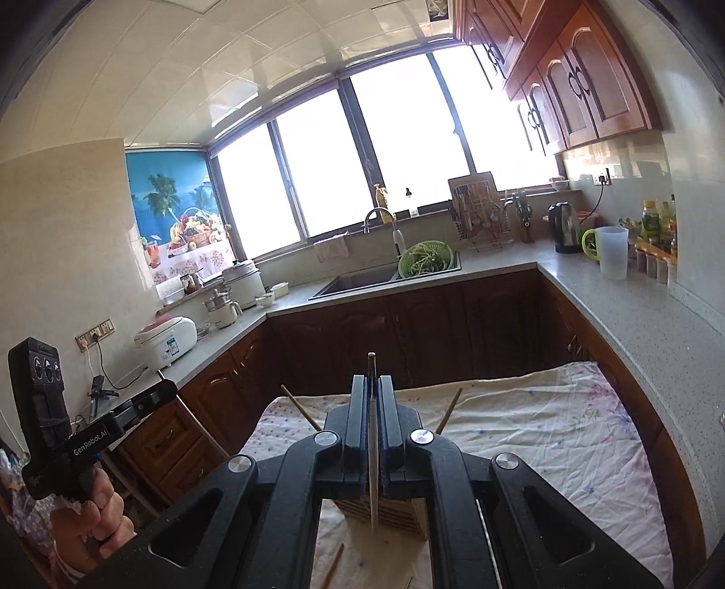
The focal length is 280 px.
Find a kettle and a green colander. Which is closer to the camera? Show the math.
Kettle: at (565, 225), depth ≈ 95.6 cm
Green colander: at (426, 256), depth ≈ 142.2 cm
Compare the depths: 95.6 < 142.2
Closer: kettle
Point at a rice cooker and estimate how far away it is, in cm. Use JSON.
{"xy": [164, 340], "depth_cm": 106.9}
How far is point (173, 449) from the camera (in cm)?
80.7
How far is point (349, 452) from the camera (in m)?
0.07
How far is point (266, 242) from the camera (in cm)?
219.3
